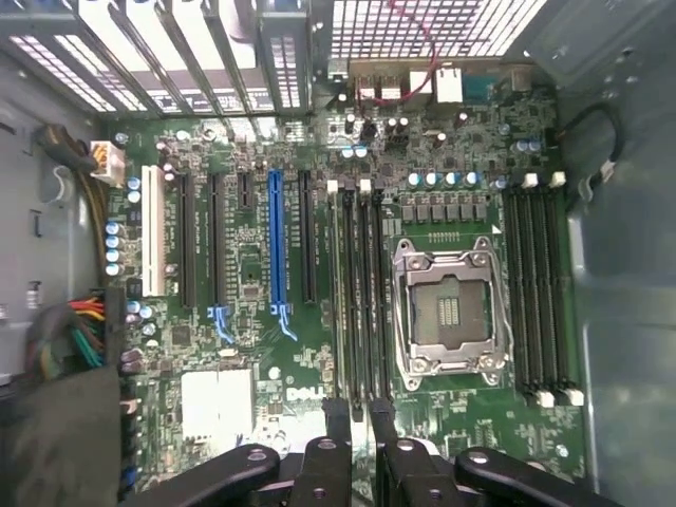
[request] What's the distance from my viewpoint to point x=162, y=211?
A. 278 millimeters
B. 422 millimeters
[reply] A
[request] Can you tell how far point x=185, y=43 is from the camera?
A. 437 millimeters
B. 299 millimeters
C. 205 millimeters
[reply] C
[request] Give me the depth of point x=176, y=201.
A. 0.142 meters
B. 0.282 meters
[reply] B
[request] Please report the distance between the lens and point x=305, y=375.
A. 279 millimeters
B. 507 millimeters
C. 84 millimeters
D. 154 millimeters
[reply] A
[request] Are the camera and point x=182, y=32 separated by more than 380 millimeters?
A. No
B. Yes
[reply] A
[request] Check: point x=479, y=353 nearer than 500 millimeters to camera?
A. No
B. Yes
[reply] B
